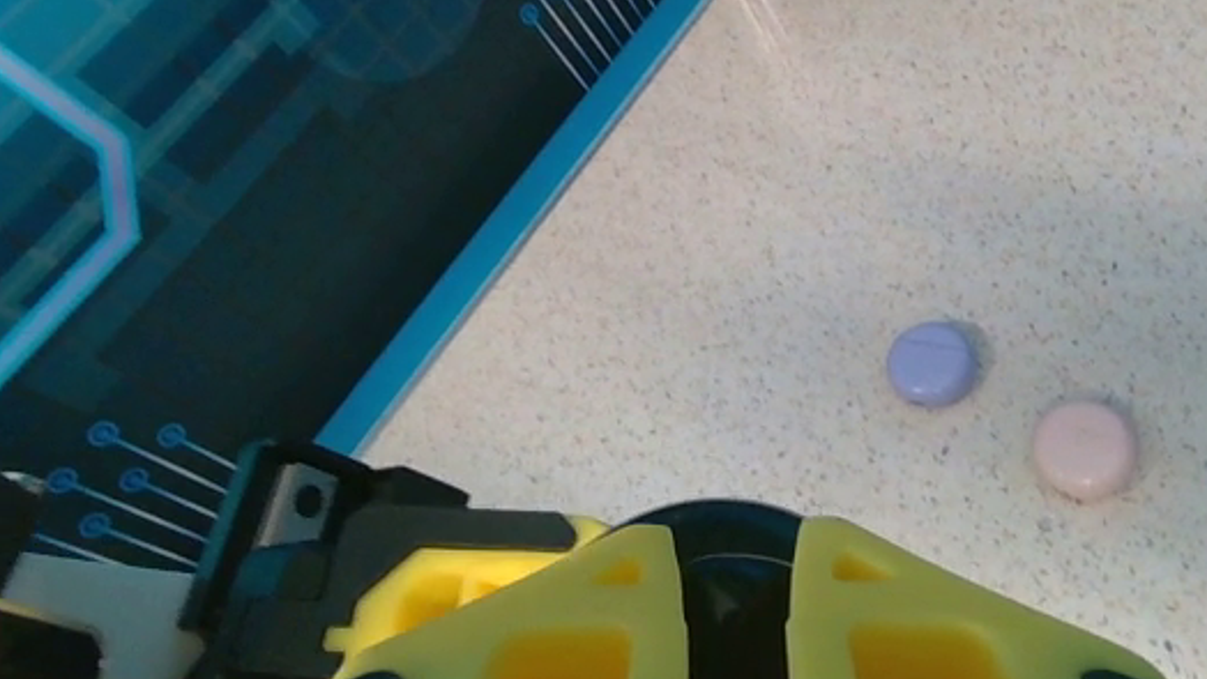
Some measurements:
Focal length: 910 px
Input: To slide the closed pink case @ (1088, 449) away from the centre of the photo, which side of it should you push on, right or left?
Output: Left
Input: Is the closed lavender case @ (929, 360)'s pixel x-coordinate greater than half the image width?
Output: Yes
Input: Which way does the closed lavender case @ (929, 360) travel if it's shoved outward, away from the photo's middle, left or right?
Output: Right
